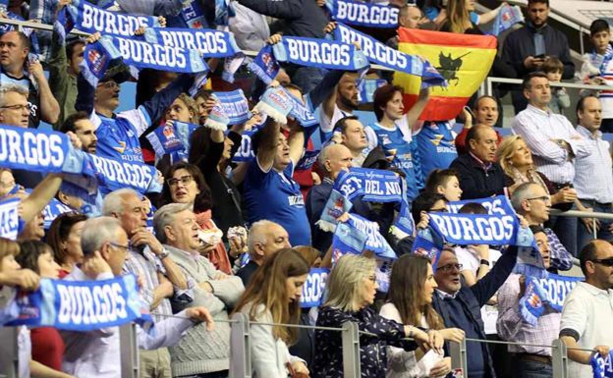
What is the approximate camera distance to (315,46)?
2737cm

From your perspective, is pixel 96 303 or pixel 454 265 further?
pixel 454 265

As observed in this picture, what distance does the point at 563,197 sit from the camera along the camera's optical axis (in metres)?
28.5

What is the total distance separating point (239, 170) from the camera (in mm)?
25172

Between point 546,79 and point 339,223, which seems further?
point 546,79

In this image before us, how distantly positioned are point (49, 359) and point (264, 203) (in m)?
8.34

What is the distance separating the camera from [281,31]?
3117 centimetres

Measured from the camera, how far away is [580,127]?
3123 centimetres

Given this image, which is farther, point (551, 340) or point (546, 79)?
point (546, 79)

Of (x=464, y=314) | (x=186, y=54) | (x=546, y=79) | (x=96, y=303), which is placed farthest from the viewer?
(x=546, y=79)

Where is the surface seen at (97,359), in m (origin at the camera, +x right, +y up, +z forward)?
(-0.99, -0.80, 16.89)

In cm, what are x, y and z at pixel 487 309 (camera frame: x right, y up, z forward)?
(122, -81, 2403)

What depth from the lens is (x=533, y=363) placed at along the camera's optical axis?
22687 mm

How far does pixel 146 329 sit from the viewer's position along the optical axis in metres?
17.4

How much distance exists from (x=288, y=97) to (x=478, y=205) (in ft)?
6.79

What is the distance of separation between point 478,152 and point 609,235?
265cm

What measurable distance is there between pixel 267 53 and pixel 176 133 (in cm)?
197

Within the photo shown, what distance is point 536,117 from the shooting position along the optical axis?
3052 cm

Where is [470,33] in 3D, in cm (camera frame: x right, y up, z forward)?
(151, 144, 3287)

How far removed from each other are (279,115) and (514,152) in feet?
13.0

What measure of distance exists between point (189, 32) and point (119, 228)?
30.7ft

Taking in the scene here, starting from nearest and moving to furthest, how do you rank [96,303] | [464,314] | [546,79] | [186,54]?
[96,303] < [464,314] < [186,54] < [546,79]

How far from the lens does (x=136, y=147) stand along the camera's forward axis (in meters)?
23.9
